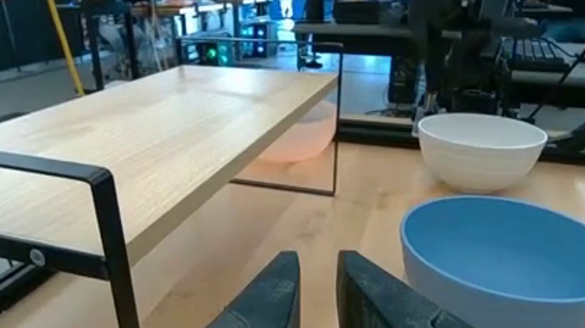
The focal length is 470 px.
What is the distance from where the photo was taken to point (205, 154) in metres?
0.301

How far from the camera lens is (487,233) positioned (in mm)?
412

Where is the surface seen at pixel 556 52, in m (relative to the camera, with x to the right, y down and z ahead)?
(0.594, -0.249, 1.080)

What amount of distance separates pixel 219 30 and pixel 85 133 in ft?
13.009

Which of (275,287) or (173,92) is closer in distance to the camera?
(275,287)

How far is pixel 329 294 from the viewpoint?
16.06 inches

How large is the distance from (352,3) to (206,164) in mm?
975

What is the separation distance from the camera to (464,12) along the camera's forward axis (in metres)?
0.568

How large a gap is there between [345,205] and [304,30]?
2.300ft

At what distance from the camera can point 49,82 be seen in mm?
4835

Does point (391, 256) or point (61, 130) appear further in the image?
point (391, 256)

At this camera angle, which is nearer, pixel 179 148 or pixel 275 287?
pixel 275 287

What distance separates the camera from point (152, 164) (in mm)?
285

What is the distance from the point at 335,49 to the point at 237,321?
1.102m

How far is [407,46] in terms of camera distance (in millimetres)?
1067

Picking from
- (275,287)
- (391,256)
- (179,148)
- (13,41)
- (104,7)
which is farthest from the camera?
(13,41)

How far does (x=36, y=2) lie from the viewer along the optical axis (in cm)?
530.4

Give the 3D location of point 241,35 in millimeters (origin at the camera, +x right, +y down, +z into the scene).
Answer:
(-438, -1086, 4033)

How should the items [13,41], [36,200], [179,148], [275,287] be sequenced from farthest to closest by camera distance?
1. [13,41]
2. [179,148]
3. [36,200]
4. [275,287]

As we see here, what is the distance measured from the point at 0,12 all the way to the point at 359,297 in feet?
20.088

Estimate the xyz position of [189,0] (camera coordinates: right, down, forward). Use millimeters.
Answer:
(-887, -1393, 4070)

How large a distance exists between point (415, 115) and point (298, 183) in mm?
303

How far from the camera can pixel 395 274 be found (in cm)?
43.6
